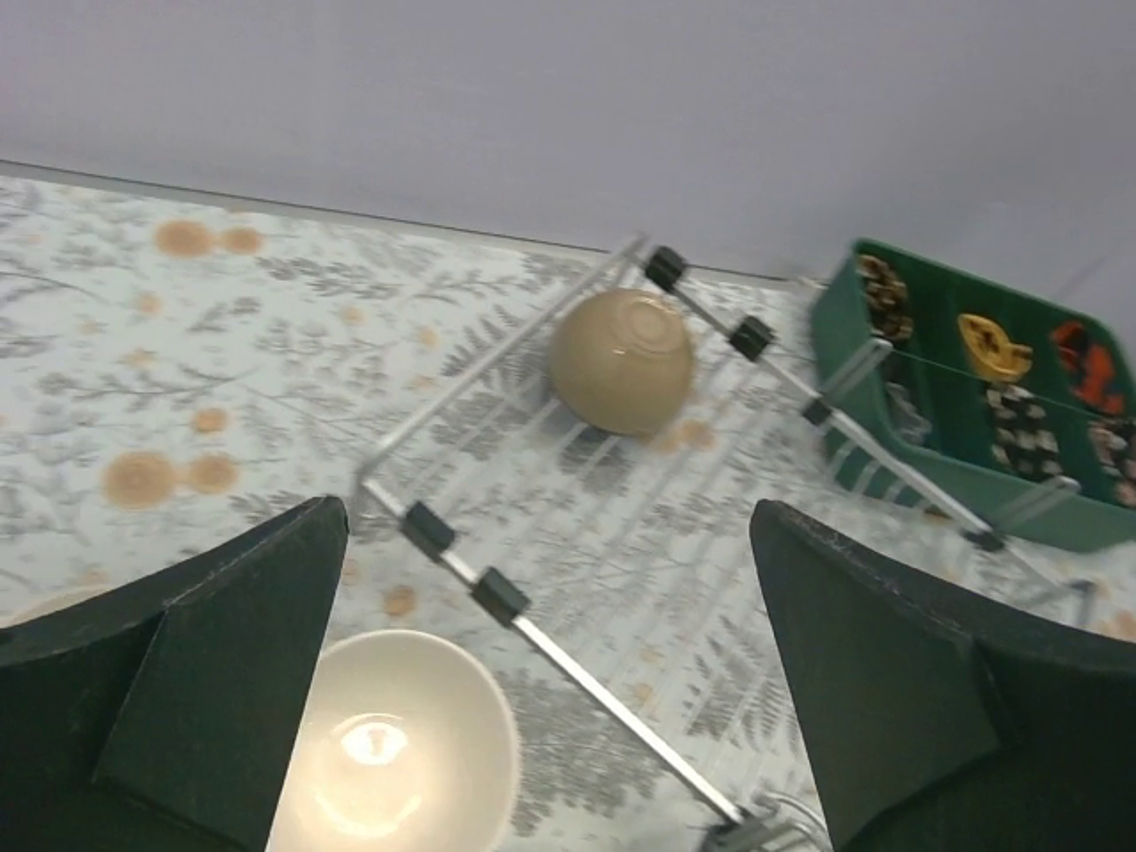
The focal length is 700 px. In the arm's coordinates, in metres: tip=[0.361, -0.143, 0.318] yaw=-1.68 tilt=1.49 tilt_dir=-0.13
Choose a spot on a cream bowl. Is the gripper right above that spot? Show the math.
Cream bowl: at (409, 746)
Where the gripper would land: (397, 744)
Gap right in the picture ≈ 0.006 m
Gap up in the picture ≈ -0.001 m
Picture right, in the arm's axes = (cos(yaw), sin(yaw)) = (cos(-1.68), sin(-1.68)) = (-0.109, -0.994)
Picture up, in the arm's axes = (-sin(yaw), cos(yaw)) = (0.994, -0.109)
Move = gap right · picture right + gap up · picture up = 0.006 · (-0.109, -0.994) + (-0.001) · (0.994, -0.109) = (-0.002, -0.006) m
New position = tip + move = (0.361, -0.143) + (-0.002, -0.006) = (0.359, -0.149) m
Length of the move = √((-0.002)² + (-0.006)²) = 0.006 m
Lined up (within 0.02 m)? 0.006 < 0.02, so yes
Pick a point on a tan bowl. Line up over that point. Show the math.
Tan bowl: at (622, 355)
Where the gripper would land: (397, 744)
Gap right in the picture ≈ 0.106 m
Gap up in the picture ≈ 0.232 m
Picture right, in the arm's axes = (cos(yaw), sin(yaw)) = (cos(-1.68), sin(-1.68)) = (-0.109, -0.994)
Picture up, in the arm's axes = (-sin(yaw), cos(yaw)) = (0.994, -0.109)
Move = gap right · picture right + gap up · picture up = 0.106 · (-0.109, -0.994) + 0.232 · (0.994, -0.109) = (0.219, -0.131) m
New position = tip + move = (0.361, -0.143) + (0.219, -0.131) = (0.580, -0.274) m
Length of the move = √(0.219² + (-0.131)²) = 0.255 m
Lined up before moving (within 0.02 m)? 0.255 ≥ 0.02, so no
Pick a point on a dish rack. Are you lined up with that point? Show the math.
Dish rack: at (625, 558)
Where the gripper would land: (397, 744)
Gap right in the picture ≈ 0.145 m
Gap up in the picture ≈ 0.138 m
Picture right, in the arm's axes = (cos(yaw), sin(yaw)) = (cos(-1.68), sin(-1.68)) = (-0.109, -0.994)
Picture up, in the arm's axes = (-sin(yaw), cos(yaw)) = (0.994, -0.109)
Move = gap right · picture right + gap up · picture up = 0.145 · (-0.109, -0.994) + 0.138 · (0.994, -0.109) = (0.121, -0.159) m
New position = tip + move = (0.361, -0.143) + (0.121, -0.159) = (0.482, -0.302) m
Length of the move = √(0.121² + (-0.159)²) = 0.200 m
Lined up (within 0.02 m)? 0.200 ≥ 0.02, so no
